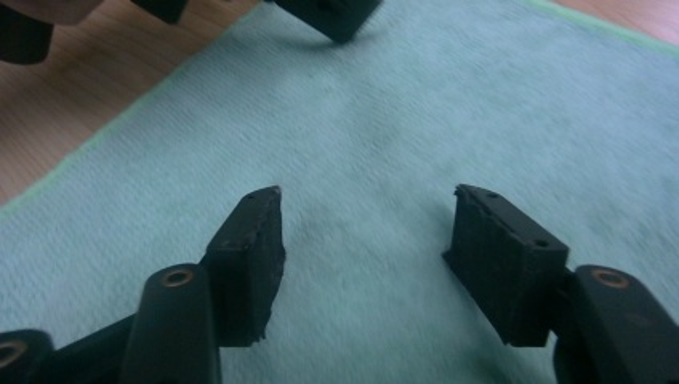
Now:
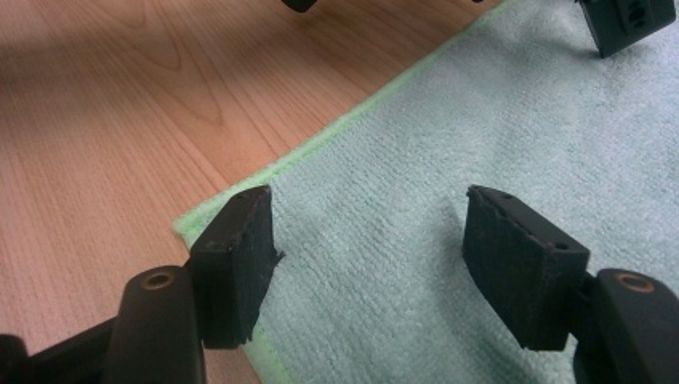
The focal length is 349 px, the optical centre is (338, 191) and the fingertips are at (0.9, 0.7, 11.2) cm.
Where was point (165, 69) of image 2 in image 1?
out of view
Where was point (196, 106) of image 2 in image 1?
out of view
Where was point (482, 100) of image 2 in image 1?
[208, 111]
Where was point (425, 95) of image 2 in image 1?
[149, 120]
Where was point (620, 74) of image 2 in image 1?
[354, 57]
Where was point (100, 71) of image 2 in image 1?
out of view
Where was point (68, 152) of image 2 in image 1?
out of view
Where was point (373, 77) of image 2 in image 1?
[107, 114]
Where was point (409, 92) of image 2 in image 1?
[137, 118]
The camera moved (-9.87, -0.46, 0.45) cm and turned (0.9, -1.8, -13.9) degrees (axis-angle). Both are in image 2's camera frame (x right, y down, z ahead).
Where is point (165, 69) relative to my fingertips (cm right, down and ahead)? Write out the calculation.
In image 1: out of view, so can't triangulate
Depth by eye ≈ 15.2 cm
Right of the camera = (x - centre x) * depth / focal length = (165 - 338) * 15.2 / 349 = -7.5 cm
Down from the camera = (y - centre y) * depth / focal length = (69 - 191) * 15.2 / 349 = -5.3 cm
From the fingertips = (right, down, depth) - fingertips = (-7.5, -5.3, 15.2) - (0.9, 0.7, 11.2) = (-8.4, -6.0, 4.0) cm
If I closed now, would that point be between the fingertips? no
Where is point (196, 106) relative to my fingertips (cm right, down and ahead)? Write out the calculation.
In image 1: out of view, so can't triangulate
Depth by eye ≈ 14.1 cm
Right of the camera = (x - centre x) * depth / focal length = (196 - 338) * 14.1 / 349 = -5.7 cm
Down from the camera = (y - centre y) * depth / focal length = (106 - 191) * 14.1 / 349 = -3.4 cm
From the fingertips = (right, down, depth) - fingertips = (-5.7, -3.4, 14.1) - (0.9, 0.7, 11.2) = (-6.6, -4.1, 2.9) cm
If I closed now, would that point be between the fingertips? no
